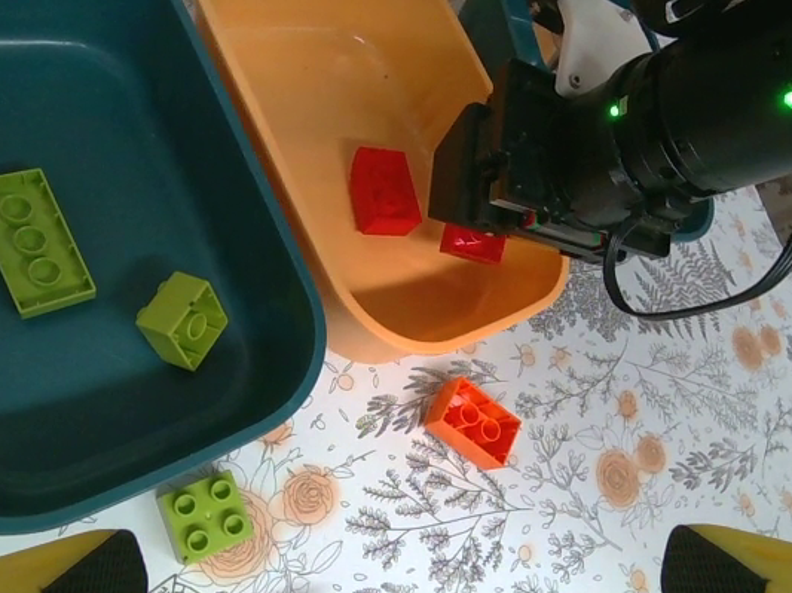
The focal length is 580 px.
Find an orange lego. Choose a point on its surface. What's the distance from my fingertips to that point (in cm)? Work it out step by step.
Where the fingertips would meet: pixel (402, 554), depth: about 9.4 cm
Orange lego: pixel (467, 419), depth: about 33.2 cm
Ahead = object depth - fingertip depth = 33.2 - 9.4 = 23.8 cm
Right of the fingertips: about 4.2 cm
Down from the fingertips: about 1.0 cm
Distance = sqrt(ahead^2 + right^2 + down^2) = sqrt(23.8^2 + 4.2^2 + 1.0^2) = 24.2 cm
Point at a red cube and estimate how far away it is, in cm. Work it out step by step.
Pixel: (384, 201)
Edge pixels: (375, 149), (391, 235)
Size in the image = sqrt((391 - 375)^2 + (235 - 149)^2) = 87 px
Physical size: about 5.3 cm
Depth = focal length * physical size / size in the image = 580 * 5.3 / 87 = 35.3 cm
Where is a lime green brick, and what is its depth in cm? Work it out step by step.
Pixel: (205, 516)
Edge pixels: (167, 533), (242, 504)
Size in the image = sqrt((242 - 167)^2 + (533 - 504)^2) = 80 px
Physical size: about 3.3 cm
Depth = focal length * physical size / size in the image = 580 * 3.3 / 80 = 23.9 cm
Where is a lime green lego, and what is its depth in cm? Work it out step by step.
Pixel: (48, 278)
Edge pixels: (2, 175), (60, 307)
Size in the image = sqrt((60 - 2)^2 + (307 - 175)^2) = 144 px
Physical size: about 6.6 cm
Depth = focal length * physical size / size in the image = 580 * 6.6 / 144 = 26.6 cm
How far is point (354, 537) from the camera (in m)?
0.298
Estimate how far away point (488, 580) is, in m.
0.327
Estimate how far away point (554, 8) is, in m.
0.260
